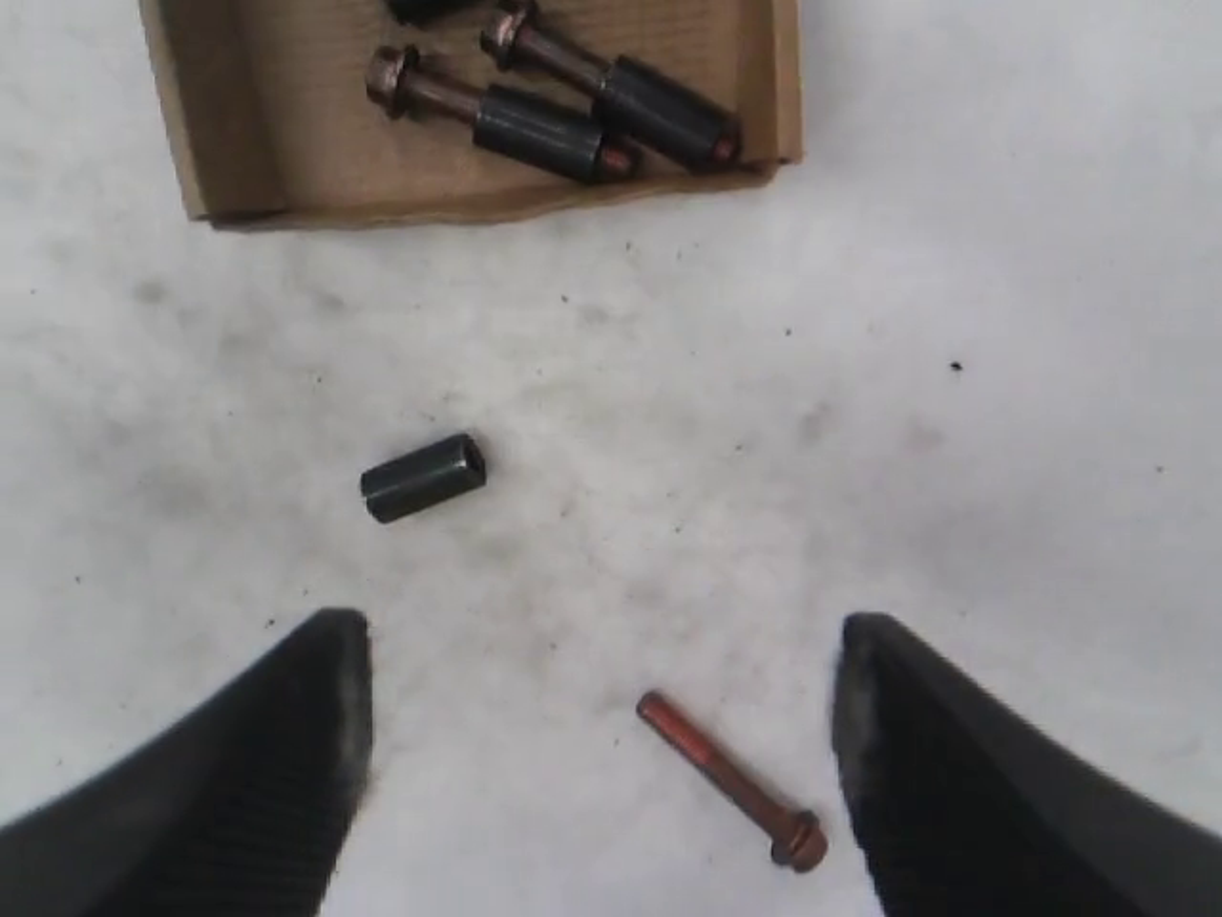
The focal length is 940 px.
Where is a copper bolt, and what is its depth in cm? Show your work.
Location: (799, 845)
Endpoints: (666, 699), (818, 865)
Apparent size = √((818 − 666)² + (865 − 699)²) = 225 px
True size ≈ 7.3 cm
Depth = focal length × true size ÷ apparent size = 940 × 7.3 ÷ 225 = 30.5 cm
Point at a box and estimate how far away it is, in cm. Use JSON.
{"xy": [281, 142], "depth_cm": 27.6}
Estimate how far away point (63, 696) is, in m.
0.318
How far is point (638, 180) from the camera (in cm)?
26.7
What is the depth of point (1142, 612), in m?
0.296
